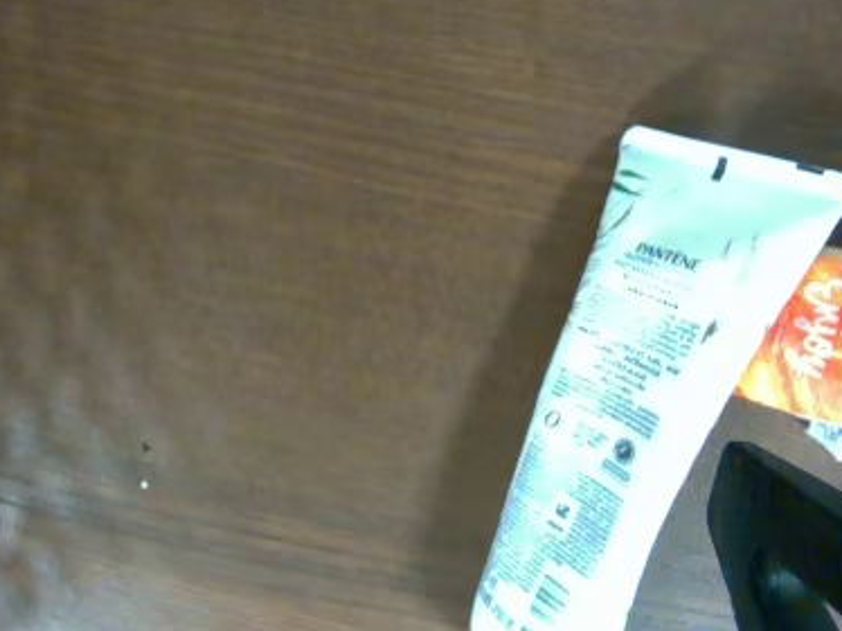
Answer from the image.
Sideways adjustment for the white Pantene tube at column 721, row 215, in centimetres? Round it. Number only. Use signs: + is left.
-12

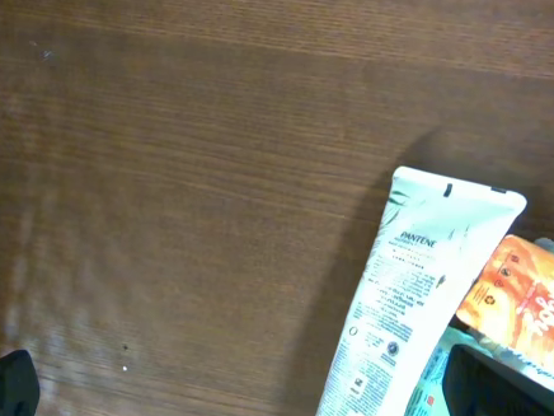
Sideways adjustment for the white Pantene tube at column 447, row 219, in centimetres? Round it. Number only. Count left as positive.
-11

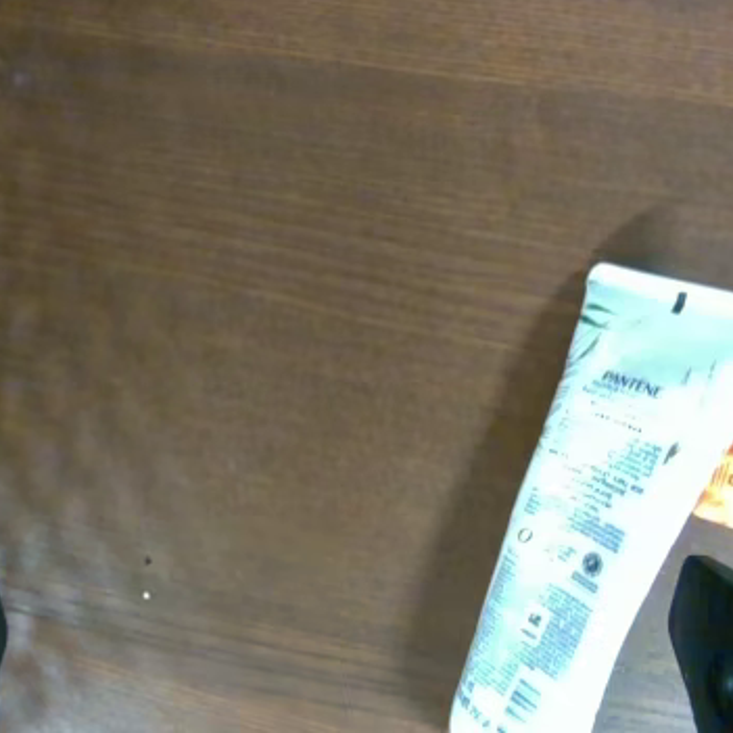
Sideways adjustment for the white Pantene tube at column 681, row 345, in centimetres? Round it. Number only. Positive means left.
-12

